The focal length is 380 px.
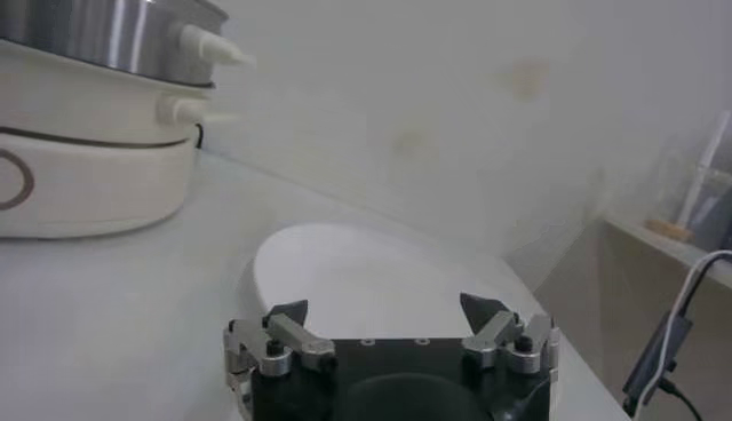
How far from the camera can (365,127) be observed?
683 millimetres

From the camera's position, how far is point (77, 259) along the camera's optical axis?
30.4cm

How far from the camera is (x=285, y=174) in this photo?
2.311ft

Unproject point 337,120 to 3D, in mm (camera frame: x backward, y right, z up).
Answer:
(-679, -56, 174)

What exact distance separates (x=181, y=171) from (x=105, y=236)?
0.093 metres

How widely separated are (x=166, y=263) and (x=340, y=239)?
205mm

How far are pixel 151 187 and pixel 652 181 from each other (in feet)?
2.694

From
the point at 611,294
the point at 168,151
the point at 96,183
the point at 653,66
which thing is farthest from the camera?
the point at 611,294

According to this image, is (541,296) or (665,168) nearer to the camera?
(665,168)

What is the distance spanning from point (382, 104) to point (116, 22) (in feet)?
1.506

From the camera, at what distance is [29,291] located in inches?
10.12

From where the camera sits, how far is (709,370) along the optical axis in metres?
0.731

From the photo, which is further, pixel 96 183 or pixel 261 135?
pixel 261 135

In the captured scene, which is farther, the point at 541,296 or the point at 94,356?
the point at 541,296

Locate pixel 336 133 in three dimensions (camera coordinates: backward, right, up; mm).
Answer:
(-685, -58, 153)

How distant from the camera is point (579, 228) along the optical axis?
743mm

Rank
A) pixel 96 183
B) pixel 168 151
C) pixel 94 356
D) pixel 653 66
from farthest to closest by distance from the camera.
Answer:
pixel 653 66, pixel 168 151, pixel 96 183, pixel 94 356

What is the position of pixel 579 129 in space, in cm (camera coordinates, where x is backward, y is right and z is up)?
(-68.4, 38.4, 16.0)

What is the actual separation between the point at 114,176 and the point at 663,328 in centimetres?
63.0

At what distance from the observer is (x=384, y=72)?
0.656m

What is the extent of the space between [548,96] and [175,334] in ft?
2.220

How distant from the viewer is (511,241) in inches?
29.62

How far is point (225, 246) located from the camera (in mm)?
408
